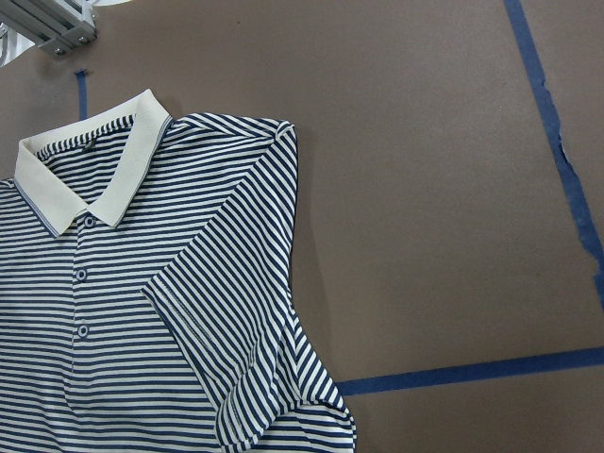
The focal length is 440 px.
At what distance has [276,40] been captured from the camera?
1.254 feet

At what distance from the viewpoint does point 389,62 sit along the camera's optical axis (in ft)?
1.115

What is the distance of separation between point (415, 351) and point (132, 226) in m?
0.264

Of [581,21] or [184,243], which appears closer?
[581,21]

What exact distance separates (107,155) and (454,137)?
314 mm

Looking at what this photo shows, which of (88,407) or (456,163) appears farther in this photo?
(88,407)

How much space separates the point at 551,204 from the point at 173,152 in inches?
11.84

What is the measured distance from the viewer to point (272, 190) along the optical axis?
0.344 metres

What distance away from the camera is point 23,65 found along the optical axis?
0.496 m

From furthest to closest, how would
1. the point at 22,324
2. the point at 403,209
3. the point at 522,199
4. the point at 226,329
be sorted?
the point at 22,324
the point at 226,329
the point at 403,209
the point at 522,199

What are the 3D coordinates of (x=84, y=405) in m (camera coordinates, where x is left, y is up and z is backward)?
(0.186, -0.154, -0.370)

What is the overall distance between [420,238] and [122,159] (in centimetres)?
27.9

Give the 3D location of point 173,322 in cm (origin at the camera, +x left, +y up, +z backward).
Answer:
(10.6, -7.9, -35.7)

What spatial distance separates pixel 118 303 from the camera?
0.380 metres

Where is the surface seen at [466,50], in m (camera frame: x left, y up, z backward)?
(-0.120, 0.128, -0.320)

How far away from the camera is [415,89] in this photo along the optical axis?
0.328 m

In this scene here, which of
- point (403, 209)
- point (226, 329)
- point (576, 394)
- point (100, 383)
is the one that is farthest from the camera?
point (100, 383)

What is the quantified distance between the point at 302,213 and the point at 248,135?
0.086 meters

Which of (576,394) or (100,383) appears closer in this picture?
(576,394)

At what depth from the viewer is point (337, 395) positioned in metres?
0.295

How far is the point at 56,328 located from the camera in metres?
0.400

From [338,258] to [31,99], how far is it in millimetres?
397

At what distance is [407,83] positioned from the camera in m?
0.331
